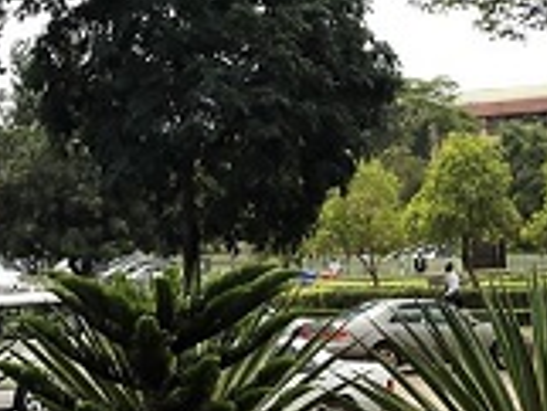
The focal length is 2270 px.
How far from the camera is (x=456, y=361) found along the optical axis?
12184 millimetres

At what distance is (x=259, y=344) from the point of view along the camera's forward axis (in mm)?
14064

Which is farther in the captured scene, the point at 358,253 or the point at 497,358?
the point at 358,253

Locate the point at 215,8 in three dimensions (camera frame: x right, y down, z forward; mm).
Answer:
(-1179, -4026, 46394)

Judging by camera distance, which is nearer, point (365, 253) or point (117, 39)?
point (117, 39)

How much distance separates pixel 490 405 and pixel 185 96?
111 feet

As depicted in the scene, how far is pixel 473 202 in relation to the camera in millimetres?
60703

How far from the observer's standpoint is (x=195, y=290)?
44.9 feet

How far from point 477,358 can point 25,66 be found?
36587mm

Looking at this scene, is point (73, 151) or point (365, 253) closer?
point (73, 151)

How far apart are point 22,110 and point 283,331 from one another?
4289 centimetres

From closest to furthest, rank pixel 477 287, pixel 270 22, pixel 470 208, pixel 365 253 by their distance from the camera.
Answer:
pixel 477 287 → pixel 270 22 → pixel 470 208 → pixel 365 253

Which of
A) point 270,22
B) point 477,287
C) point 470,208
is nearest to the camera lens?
point 477,287

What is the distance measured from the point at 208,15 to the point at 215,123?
220 cm

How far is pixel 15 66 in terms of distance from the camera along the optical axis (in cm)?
4797

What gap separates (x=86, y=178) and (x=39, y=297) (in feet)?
117

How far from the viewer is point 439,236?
203ft

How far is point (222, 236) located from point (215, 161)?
2646 millimetres

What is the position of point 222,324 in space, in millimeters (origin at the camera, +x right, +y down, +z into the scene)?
(-304, 711, 13620)

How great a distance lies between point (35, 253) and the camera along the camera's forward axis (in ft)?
221

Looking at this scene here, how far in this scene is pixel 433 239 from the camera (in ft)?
206

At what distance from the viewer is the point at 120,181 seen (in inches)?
1864

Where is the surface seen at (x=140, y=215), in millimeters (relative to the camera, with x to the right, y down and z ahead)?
(-3144, 241, 54054)
